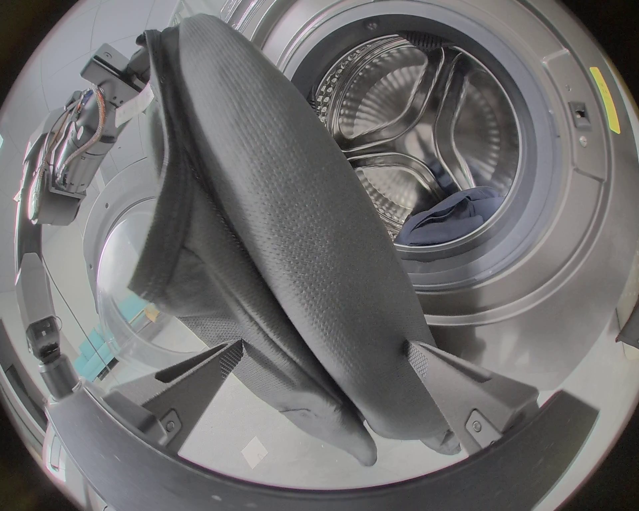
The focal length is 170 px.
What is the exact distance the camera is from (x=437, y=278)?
0.185 metres

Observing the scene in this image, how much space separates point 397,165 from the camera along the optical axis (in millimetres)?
381

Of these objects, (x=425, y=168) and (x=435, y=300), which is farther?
(x=425, y=168)

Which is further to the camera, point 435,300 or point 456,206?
point 456,206

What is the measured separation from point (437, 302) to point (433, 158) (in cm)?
31.5

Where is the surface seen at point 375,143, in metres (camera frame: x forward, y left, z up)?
(0.382, -0.141, 0.284)

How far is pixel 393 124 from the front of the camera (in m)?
0.323

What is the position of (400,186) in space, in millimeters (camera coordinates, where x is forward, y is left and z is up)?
(427, -219, 190)

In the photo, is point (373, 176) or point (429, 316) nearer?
point (429, 316)

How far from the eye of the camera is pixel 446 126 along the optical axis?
0.835 ft

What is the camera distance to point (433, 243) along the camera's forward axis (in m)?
0.238

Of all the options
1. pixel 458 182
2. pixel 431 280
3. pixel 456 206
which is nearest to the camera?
pixel 431 280

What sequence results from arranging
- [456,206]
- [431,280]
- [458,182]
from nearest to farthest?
1. [431,280]
2. [456,206]
3. [458,182]

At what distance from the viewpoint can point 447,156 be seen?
287 mm

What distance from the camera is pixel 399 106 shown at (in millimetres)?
289

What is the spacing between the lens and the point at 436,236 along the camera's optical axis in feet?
0.783

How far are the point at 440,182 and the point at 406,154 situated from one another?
0.104 meters

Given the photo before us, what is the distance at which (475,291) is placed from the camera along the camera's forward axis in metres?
0.157

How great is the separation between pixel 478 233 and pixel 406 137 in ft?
0.922

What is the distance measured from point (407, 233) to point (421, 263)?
0.277 feet

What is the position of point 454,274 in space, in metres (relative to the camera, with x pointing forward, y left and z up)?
(0.168, -0.155, -0.022)

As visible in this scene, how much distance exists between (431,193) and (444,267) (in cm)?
27.9

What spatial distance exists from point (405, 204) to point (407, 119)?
0.754ft
